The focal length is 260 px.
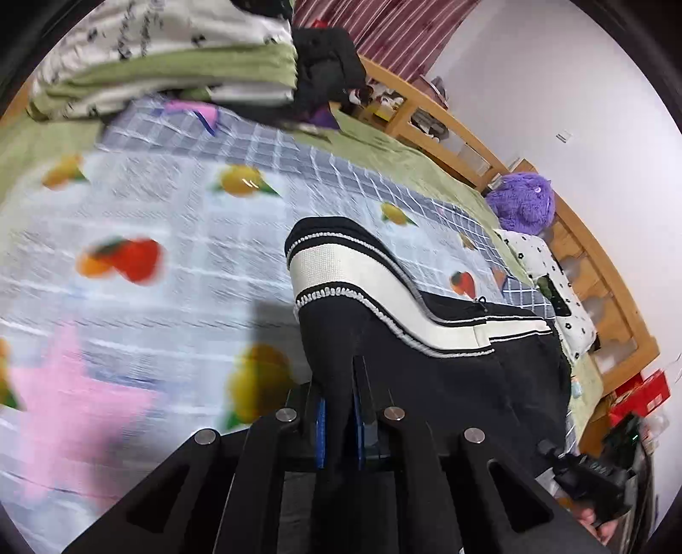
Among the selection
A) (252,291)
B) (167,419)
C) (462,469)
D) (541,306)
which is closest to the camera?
(462,469)

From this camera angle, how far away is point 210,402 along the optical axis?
0.487ft

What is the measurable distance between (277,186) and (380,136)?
0.70 metres

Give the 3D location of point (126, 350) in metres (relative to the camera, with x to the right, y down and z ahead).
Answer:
(-0.144, 0.037, 0.134)

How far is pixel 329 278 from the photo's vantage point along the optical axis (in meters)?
0.15

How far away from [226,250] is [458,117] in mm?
2251

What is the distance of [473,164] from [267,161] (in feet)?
4.67

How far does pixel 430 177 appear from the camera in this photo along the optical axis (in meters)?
0.83

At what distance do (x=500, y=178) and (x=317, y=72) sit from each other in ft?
3.88

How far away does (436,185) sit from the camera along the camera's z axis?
82.4 cm

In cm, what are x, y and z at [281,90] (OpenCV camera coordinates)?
(-10.9, -40.4, 38.9)

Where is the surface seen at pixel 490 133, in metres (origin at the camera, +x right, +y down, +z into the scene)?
(1.091, -1.154, 1.353)

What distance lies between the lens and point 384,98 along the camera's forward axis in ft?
4.54

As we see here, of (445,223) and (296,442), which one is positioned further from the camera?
(445,223)

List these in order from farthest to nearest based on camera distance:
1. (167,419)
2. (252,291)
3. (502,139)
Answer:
(502,139), (252,291), (167,419)

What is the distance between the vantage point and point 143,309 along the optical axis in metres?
0.16

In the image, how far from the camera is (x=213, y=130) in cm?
34.3

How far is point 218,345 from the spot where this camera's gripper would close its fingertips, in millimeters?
97

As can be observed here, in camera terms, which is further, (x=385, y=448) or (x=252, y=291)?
(x=252, y=291)

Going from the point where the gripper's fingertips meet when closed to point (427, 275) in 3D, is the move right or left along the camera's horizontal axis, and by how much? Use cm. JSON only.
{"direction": "right", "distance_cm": 13.7}

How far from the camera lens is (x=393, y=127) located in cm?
87.9

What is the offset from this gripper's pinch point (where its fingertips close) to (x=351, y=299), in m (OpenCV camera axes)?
(0.008, -0.033, 0.017)

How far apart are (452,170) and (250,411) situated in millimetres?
1366

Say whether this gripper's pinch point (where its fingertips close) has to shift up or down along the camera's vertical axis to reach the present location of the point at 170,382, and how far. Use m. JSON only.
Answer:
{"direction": "down", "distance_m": 0.023}

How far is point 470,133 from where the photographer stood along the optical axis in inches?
36.13

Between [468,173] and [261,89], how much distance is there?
1.16 m

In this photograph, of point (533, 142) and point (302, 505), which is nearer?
point (302, 505)
